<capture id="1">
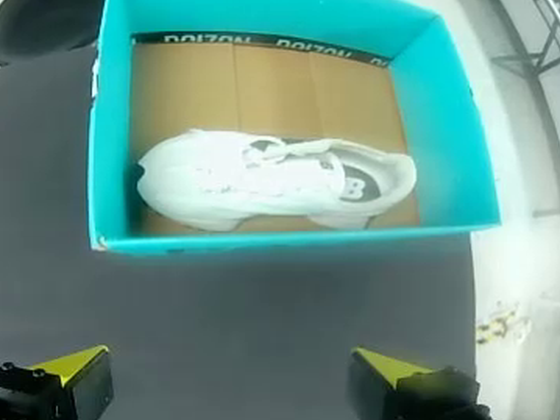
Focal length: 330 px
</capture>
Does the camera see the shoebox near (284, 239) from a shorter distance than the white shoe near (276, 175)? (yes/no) Yes.
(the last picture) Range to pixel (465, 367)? 46.7 cm.
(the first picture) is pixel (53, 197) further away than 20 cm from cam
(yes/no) Yes.
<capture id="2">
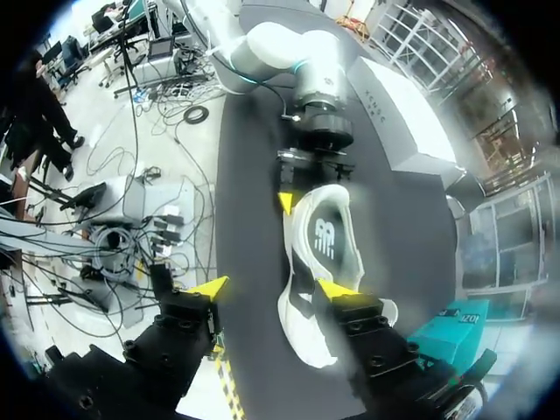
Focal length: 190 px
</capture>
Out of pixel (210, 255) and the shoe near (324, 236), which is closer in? The shoe near (324, 236).
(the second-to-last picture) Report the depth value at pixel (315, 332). 39.3 cm.
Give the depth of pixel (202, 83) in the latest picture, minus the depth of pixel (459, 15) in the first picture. -60.6 cm.
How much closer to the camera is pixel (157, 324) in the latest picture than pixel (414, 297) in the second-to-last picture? 38.5 cm.
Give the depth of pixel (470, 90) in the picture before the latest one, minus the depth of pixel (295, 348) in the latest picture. 11.1 cm.
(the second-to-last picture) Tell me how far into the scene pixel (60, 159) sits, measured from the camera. 33.2 cm.
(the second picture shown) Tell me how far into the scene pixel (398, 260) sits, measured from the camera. 33.3 cm.
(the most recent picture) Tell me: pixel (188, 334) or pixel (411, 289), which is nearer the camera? Pixel (188, 334).
